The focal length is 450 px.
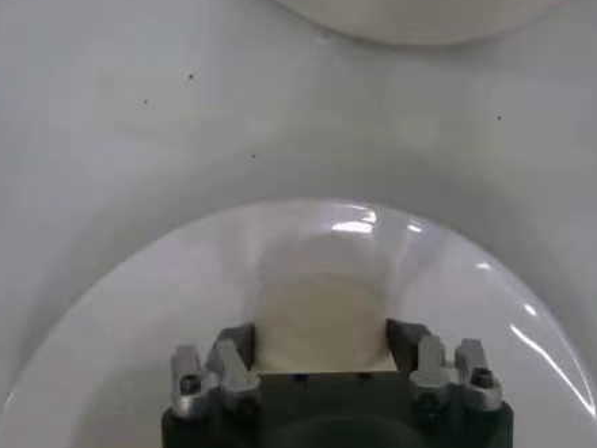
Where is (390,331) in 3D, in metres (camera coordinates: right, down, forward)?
(0.047, 0.056, 0.228)

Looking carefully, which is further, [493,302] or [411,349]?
[493,302]

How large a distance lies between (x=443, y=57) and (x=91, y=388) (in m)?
0.270

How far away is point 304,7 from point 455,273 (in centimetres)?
17.5

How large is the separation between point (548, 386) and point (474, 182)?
0.119 meters

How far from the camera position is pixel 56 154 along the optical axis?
0.251 metres

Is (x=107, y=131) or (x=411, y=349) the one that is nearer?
(x=411, y=349)

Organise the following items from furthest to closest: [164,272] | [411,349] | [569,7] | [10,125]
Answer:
[569,7] > [10,125] > [164,272] > [411,349]

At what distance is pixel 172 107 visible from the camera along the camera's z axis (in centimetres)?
25.8

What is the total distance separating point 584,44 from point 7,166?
0.354 m

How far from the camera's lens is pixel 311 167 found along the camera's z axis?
25.8cm

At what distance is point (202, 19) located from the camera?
10.50 inches

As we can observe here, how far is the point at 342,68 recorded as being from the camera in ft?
0.881

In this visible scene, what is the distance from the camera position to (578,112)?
0.274 meters

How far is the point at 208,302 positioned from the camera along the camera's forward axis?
228 mm

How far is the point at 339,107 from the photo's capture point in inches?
10.42

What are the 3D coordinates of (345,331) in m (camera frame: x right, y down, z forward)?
(0.024, 0.055, 0.226)
